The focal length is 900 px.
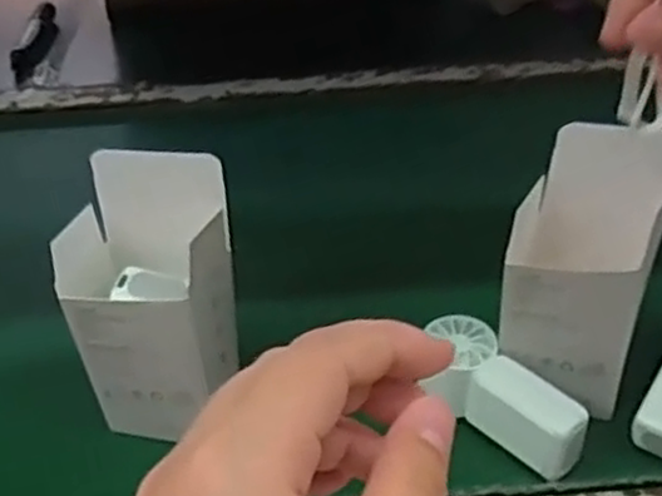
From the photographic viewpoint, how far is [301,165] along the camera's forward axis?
893 mm

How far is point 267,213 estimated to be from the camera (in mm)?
904

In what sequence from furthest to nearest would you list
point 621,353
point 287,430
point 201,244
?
point 621,353 → point 201,244 → point 287,430

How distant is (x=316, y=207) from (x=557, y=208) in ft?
1.62

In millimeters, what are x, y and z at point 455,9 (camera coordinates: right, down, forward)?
(122, -234, 885)

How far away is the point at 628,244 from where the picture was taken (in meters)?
0.42

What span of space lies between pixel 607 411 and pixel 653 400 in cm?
2.6

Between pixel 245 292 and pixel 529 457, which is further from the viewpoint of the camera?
pixel 245 292

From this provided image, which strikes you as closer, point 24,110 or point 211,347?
point 211,347

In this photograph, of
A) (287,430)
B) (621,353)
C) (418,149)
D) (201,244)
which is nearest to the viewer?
(287,430)

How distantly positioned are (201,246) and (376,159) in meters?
0.50

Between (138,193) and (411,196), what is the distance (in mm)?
515

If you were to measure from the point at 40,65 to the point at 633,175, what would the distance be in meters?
0.59

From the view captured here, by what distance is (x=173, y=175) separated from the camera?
16.17 inches

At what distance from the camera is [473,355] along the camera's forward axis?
458 millimetres

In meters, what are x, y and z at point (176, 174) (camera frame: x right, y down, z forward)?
(-0.070, -0.033, 0.410)

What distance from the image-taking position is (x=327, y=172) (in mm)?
894

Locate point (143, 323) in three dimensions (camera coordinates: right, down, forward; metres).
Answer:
(-0.087, 0.035, 0.422)

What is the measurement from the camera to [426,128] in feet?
2.84

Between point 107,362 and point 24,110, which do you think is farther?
point 24,110

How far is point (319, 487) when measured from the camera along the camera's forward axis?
0.757 ft

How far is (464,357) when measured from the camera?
0.46 meters

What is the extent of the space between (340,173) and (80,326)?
19.57 inches
